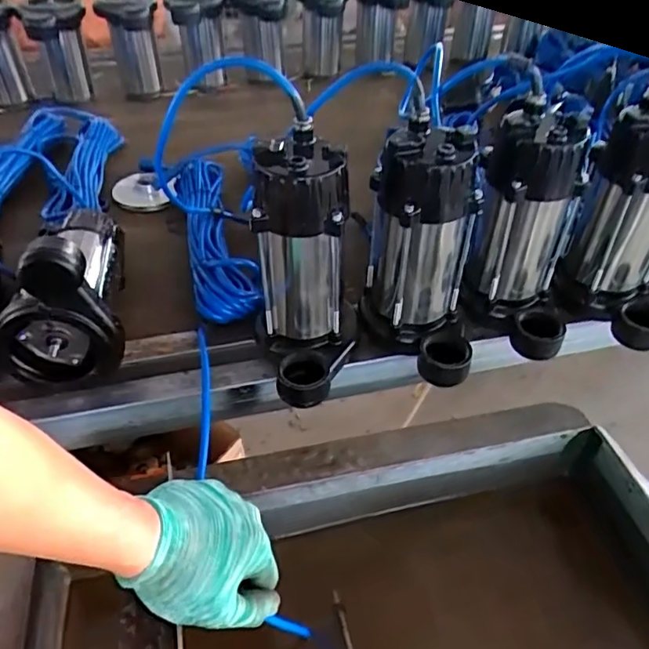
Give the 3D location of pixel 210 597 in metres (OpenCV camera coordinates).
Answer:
(-0.081, 0.195, 0.406)

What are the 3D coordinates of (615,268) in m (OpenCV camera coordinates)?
(0.354, -0.068, 0.690)

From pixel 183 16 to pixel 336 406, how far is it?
1.03 metres

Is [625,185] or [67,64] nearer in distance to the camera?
[625,185]

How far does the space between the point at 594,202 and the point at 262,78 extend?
93.7 cm

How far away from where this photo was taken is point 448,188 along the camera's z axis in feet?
1.74

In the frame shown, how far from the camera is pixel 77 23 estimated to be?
3.609 ft

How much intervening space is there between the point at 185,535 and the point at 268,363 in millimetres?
255

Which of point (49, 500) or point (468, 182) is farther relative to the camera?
point (468, 182)

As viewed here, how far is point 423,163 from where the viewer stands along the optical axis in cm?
54.1

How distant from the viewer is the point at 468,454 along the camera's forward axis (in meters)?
0.58

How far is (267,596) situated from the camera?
0.45m

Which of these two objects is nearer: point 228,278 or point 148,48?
point 228,278

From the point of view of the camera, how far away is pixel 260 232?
0.54 metres

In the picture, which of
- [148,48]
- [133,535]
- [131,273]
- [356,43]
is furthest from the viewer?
[356,43]

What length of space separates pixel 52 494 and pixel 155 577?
0.400 feet

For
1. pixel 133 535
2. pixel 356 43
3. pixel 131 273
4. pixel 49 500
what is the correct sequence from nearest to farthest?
1. pixel 49 500
2. pixel 133 535
3. pixel 131 273
4. pixel 356 43

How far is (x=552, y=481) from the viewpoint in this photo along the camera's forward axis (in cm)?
67.2

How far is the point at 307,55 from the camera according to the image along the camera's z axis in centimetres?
132.8

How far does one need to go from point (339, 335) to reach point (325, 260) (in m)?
0.10

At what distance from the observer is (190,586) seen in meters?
0.40

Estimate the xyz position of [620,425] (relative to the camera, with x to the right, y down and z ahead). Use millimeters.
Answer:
(875, 298, 1681)

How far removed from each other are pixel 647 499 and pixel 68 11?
1.23 m
